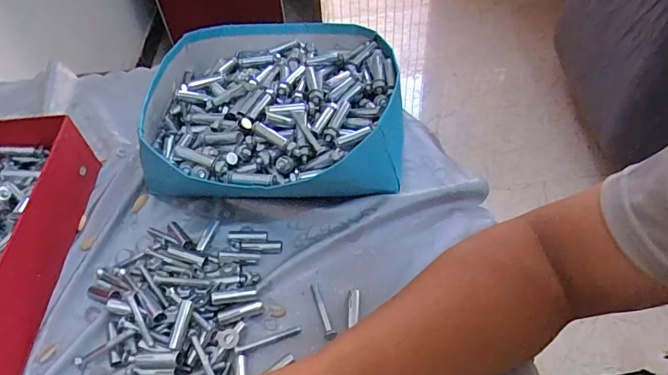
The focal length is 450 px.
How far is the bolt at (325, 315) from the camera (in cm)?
39.7
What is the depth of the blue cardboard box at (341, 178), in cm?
51.9
